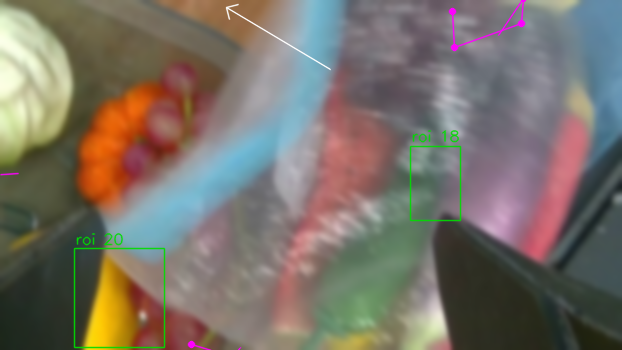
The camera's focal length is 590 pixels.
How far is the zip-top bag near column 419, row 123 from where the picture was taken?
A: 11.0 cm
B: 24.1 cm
B
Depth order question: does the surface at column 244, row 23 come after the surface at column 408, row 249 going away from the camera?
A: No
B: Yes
B
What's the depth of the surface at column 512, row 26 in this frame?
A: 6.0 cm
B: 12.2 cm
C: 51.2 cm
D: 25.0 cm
D
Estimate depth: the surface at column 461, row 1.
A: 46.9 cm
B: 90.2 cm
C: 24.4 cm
C
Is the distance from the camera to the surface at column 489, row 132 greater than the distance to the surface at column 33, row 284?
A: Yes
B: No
A
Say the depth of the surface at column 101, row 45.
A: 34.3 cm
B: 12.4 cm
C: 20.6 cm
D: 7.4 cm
A
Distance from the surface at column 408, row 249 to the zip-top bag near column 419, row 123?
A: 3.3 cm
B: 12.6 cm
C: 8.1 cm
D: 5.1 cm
D
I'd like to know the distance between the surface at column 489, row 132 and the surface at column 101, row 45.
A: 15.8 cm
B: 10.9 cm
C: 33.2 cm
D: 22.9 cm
D
